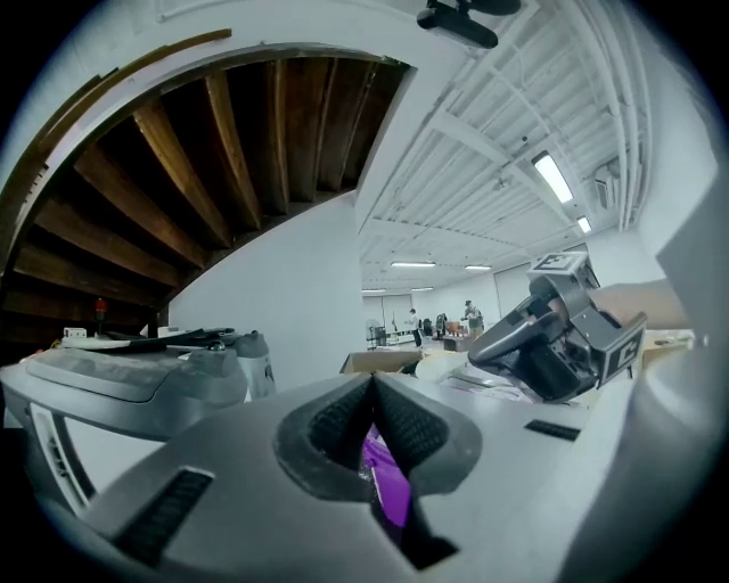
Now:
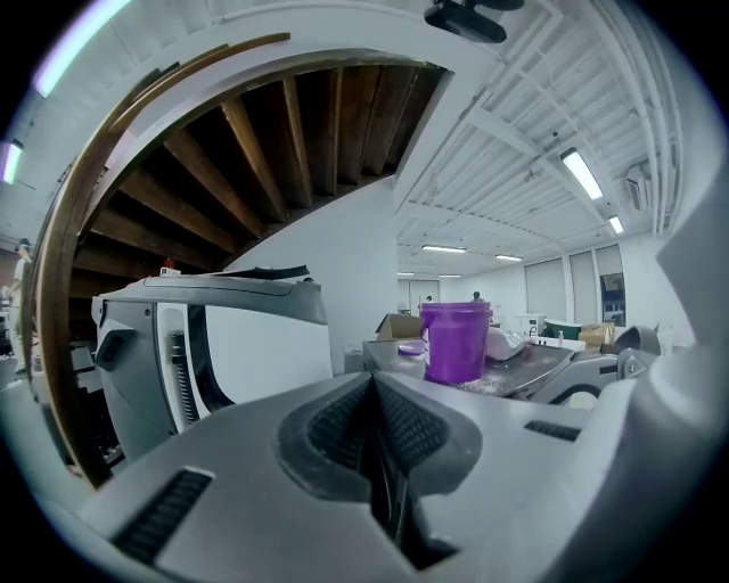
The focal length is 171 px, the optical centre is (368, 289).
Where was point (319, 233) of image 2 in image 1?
[271, 259]
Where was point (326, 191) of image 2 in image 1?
[277, 210]
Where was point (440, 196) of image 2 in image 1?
[406, 211]
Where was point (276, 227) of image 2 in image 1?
[221, 253]
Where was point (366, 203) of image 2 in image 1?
[324, 221]
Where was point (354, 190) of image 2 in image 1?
[310, 208]
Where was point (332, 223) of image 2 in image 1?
[285, 246]
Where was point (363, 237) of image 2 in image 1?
[322, 260]
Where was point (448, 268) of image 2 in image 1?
[418, 282]
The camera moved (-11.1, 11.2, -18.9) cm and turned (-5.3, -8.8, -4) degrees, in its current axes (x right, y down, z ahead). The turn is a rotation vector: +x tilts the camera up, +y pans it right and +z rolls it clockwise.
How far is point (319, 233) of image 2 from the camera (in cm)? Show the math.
Match in image 1: (271, 259)
Lens distortion: too large to triangulate
Estimated depth ~ 159.3 cm
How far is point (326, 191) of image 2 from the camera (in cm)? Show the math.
Match in image 1: (277, 210)
Lens distortion: too large to triangulate
Estimated depth ~ 148.8 cm
